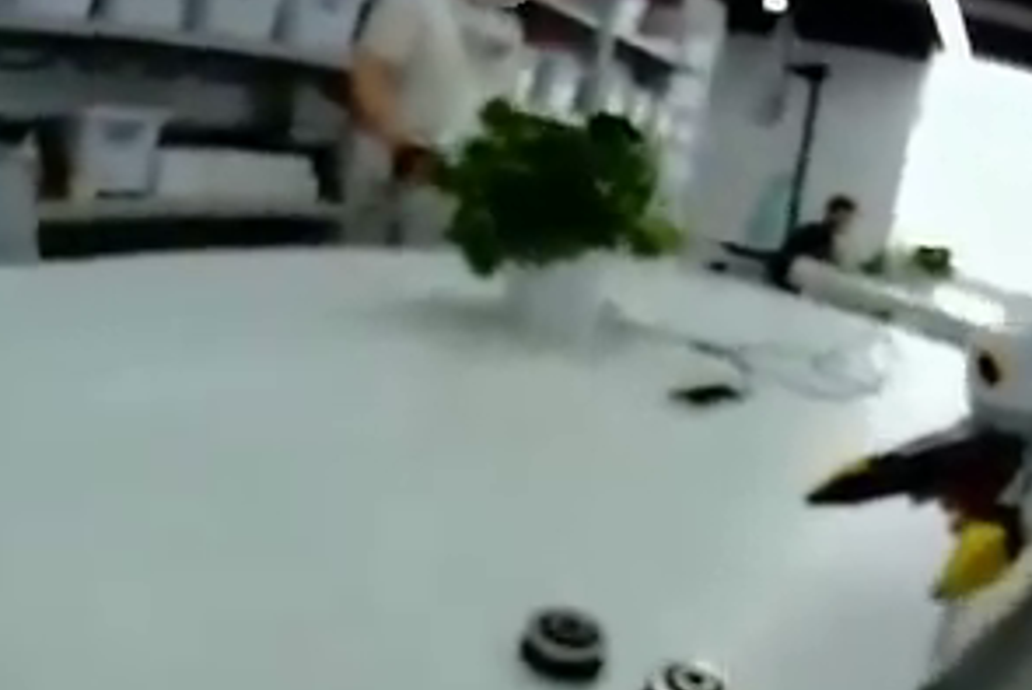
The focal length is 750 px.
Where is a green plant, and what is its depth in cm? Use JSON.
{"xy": [543, 190], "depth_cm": 92.0}
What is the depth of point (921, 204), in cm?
449.1
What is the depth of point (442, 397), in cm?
69.9
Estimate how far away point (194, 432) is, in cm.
52.8
